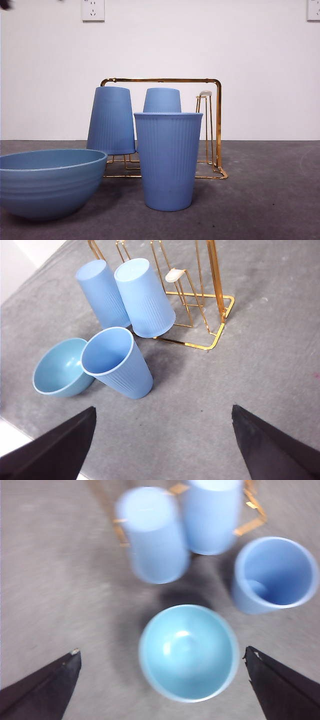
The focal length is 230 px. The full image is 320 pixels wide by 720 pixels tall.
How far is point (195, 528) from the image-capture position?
271 mm

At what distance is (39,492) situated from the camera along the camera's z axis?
37.5 centimetres

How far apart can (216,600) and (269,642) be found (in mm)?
94

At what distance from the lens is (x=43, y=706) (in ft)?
0.30

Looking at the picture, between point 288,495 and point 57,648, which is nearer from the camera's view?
point 57,648

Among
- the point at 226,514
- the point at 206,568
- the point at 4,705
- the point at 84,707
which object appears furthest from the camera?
the point at 206,568

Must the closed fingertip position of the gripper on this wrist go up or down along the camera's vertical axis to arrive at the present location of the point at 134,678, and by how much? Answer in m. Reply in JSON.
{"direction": "down", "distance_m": 0.079}

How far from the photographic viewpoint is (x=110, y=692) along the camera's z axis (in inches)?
11.95

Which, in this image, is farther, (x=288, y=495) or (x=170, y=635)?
(x=288, y=495)

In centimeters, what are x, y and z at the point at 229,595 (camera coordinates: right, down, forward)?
(9.9, -0.7, 34.1)

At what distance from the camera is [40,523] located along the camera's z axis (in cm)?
36.1

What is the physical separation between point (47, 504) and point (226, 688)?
0.39m

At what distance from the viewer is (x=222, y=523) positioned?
0.26 metres

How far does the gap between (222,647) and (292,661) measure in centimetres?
11.1

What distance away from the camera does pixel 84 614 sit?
0.31 m

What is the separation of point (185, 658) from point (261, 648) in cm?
10.9

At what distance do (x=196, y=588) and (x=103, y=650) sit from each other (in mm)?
166

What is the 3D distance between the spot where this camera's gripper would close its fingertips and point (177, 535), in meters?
0.16

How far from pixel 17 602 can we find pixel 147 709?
239mm

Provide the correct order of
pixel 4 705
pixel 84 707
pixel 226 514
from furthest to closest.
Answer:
pixel 84 707, pixel 226 514, pixel 4 705

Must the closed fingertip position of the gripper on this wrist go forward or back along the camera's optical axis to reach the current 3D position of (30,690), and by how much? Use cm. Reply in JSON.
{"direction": "back", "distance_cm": 4.0}

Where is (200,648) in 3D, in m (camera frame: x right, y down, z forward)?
(0.049, 0.064, 0.305)

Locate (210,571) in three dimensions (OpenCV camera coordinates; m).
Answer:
(0.073, -0.045, 0.354)

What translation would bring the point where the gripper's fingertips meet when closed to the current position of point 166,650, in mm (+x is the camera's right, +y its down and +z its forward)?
(3, 40, 188)

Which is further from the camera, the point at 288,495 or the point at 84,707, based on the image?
the point at 288,495

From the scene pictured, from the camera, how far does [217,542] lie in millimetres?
281

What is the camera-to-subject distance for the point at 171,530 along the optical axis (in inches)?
9.09
